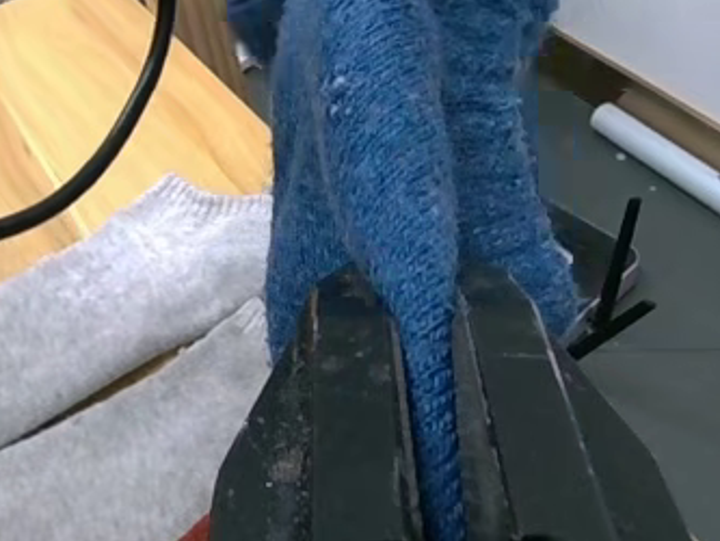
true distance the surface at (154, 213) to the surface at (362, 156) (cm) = 27.6
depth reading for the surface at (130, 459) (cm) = 27.3
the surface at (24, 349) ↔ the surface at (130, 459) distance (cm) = 6.9
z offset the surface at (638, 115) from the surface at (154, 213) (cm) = 93.3
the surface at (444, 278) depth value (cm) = 8.2
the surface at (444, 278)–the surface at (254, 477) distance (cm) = 2.8
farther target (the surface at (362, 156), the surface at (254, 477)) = surface at (362, 156)
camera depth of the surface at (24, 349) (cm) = 30.9
